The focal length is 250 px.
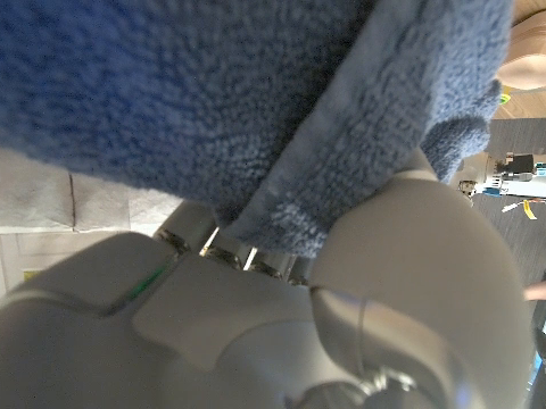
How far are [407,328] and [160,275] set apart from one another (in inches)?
2.36

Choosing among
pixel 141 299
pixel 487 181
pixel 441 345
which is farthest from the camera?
pixel 487 181

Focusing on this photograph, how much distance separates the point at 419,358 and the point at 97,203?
584mm

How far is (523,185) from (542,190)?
0.02 metres

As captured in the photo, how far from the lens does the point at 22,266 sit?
1.638ft

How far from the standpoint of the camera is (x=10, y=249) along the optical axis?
49.2 centimetres

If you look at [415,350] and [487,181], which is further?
[487,181]

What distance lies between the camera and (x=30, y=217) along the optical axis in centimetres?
49.5

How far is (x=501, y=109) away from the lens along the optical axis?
60.6cm

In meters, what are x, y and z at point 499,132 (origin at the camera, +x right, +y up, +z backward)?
(1.593, 0.470, -1.599)

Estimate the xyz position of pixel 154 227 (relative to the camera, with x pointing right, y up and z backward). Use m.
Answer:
(-0.236, -0.045, -0.547)

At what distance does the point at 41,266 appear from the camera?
19.92 inches

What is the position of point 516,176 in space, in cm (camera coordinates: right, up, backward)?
(35.6, 3.8, -32.7)

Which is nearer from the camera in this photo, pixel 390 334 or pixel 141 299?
pixel 390 334

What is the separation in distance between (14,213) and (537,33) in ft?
2.65

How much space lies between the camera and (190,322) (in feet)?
0.20

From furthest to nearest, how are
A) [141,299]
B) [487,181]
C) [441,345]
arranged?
[487,181], [141,299], [441,345]

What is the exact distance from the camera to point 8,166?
1.564 feet

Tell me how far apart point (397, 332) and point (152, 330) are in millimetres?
52

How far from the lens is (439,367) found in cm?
4.0

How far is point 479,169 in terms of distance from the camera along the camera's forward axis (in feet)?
1.18

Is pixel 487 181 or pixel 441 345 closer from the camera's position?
pixel 441 345

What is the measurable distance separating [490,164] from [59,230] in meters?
0.74
